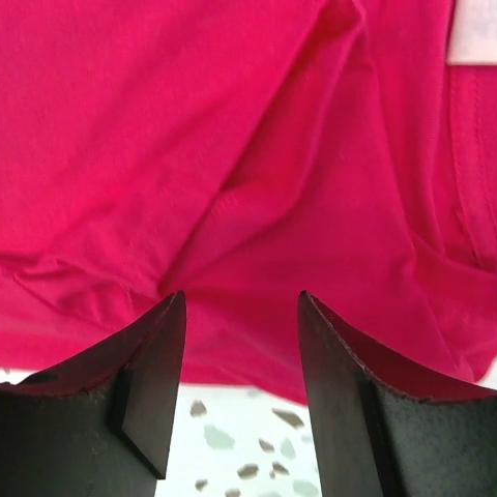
Suppose a robot must pull the hem, not push it, so it ends up further off-centre in the image. Which side of the hem should the gripper hold, right or left?

Right.

Would the hem have to move rightward in the picture to reach its centre?

No.

